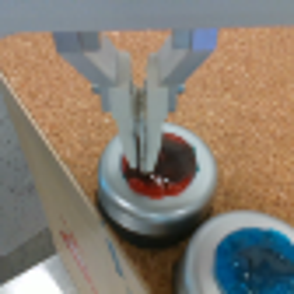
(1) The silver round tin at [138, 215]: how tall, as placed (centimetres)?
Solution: 4.0
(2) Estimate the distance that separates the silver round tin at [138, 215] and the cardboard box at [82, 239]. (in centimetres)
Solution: 16.0
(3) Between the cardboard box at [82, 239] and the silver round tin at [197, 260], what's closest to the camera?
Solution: silver round tin
